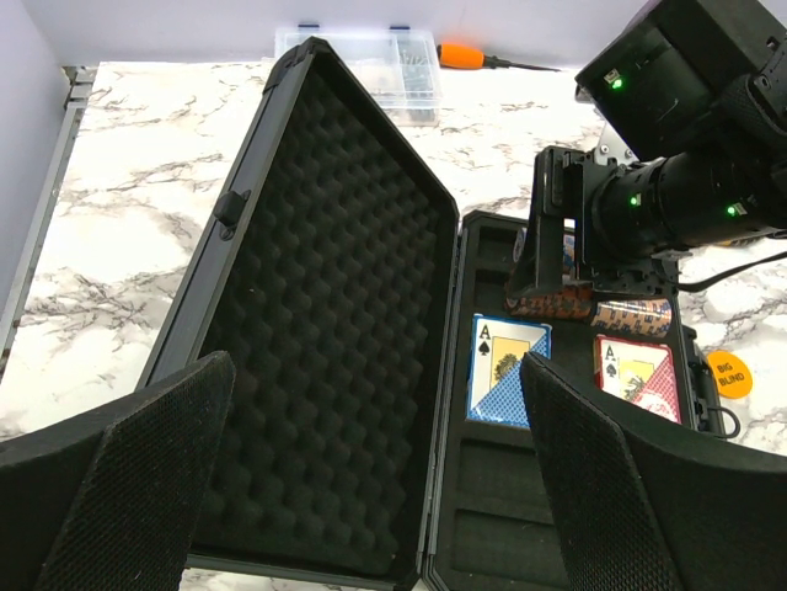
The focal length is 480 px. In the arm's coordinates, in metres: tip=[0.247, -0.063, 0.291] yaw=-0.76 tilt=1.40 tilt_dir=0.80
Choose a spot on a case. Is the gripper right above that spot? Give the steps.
Case: at (340, 282)
Where the gripper would land: (361, 480)
Error right in the picture ~ -0.021 m
Error up in the picture ~ 0.126 m
Picture right, in the arm's axes = (cos(yaw), sin(yaw)) = (cos(-0.76), sin(-0.76)) = (0.725, -0.689)
Picture up, in the arm's axes = (-sin(yaw), cos(yaw)) = (0.689, 0.725)
Move = error right * picture right + error up * picture up = -0.021 * (0.725, -0.689) + 0.126 * (0.689, 0.725) = (0.072, 0.106) m
Goal = tip + move = (0.247, -0.063) + (0.072, 0.106) = (0.319, 0.043) m
Length of the move = sqrt(0.072**2 + 0.106**2) = 0.128 m
Lined up (within 0.02 m)? 0.128 >= 0.02, so no
